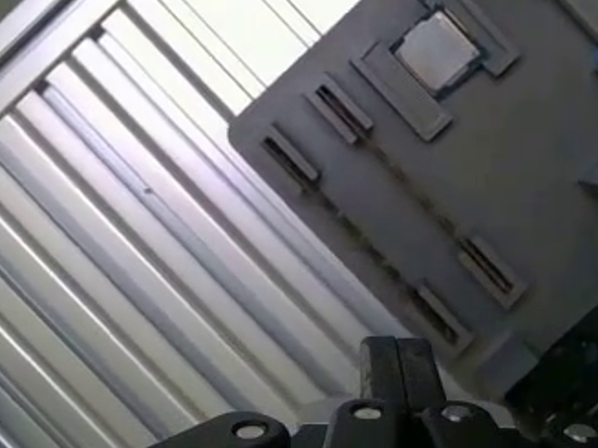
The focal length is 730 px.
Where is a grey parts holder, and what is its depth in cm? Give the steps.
Position in the image: (430, 138)
Opposite edges: (355, 272), (595, 49)
Span in the image = √((595 - 355)² + (272 - 49)²) = 328 px
Actual span ≈ 16.6 cm
Distance from the camera = focal length · actual span / span in the image = 730 · 16.6 / 328 = 36.9 cm
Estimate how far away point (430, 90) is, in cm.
36.1
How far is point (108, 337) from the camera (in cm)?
37.2
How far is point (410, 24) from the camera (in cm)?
36.4
